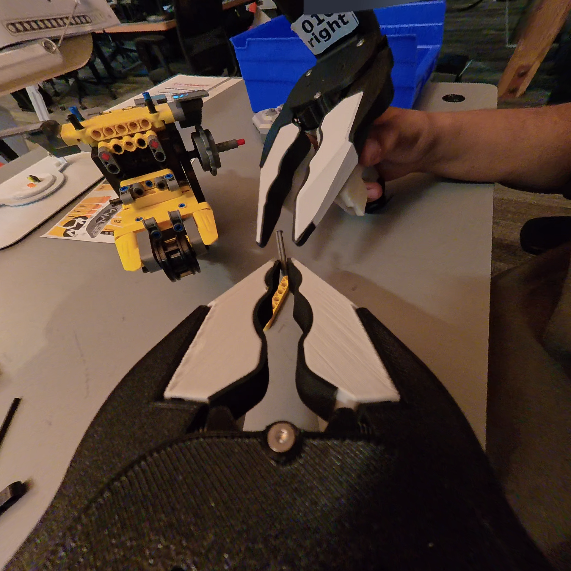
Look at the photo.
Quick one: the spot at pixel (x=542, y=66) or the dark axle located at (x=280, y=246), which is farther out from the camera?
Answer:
The spot at pixel (x=542, y=66)
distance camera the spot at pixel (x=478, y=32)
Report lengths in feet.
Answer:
Approximately 10.2ft
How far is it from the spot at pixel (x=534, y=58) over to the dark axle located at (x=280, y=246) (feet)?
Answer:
Approximately 9.6ft
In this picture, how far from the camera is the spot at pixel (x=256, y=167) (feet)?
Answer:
Approximately 1.1ft
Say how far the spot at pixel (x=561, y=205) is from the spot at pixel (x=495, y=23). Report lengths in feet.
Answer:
Approximately 12.9ft
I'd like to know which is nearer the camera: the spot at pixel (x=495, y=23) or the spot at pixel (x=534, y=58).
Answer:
The spot at pixel (x=534, y=58)
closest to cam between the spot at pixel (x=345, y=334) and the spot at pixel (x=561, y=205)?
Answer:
The spot at pixel (x=345, y=334)
